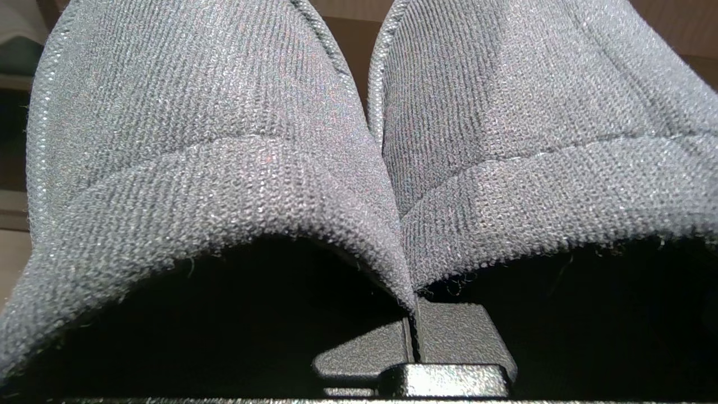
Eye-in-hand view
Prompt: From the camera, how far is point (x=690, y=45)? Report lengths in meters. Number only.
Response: 0.589

